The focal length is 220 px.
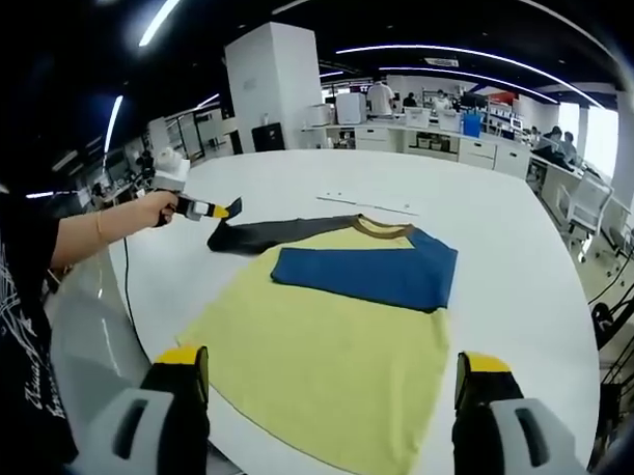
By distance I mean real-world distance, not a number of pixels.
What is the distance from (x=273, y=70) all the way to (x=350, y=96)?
119.6cm

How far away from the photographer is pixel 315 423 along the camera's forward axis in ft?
0.564

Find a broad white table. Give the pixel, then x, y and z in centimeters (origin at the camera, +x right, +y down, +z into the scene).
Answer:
[503, 245], at (38.7, 0.9, 33.2)

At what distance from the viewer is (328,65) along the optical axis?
439.0 centimetres

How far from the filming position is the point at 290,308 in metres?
0.310

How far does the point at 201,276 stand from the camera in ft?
1.324

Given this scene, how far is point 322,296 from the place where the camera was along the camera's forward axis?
321mm

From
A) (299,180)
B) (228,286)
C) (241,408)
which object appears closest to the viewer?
(241,408)

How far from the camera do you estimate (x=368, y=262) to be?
361 millimetres

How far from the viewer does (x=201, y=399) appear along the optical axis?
0.062 m

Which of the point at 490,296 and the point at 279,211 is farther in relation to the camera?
the point at 279,211

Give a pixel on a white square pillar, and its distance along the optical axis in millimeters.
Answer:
(274, 89), 2458 millimeters

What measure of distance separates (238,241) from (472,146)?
222.8 cm

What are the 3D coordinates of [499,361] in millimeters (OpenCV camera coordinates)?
(87, 58, 64)

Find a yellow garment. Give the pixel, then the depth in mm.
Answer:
(327, 359), 237 mm

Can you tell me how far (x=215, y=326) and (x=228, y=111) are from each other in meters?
3.920

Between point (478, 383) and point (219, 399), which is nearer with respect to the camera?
point (478, 383)

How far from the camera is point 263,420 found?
17.8 cm

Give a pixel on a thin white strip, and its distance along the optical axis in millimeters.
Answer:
(370, 203), 541 millimeters

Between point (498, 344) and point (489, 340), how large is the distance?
0.017m

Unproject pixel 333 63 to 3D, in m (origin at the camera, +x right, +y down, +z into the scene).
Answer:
(0.356, -4.543, 4.348)
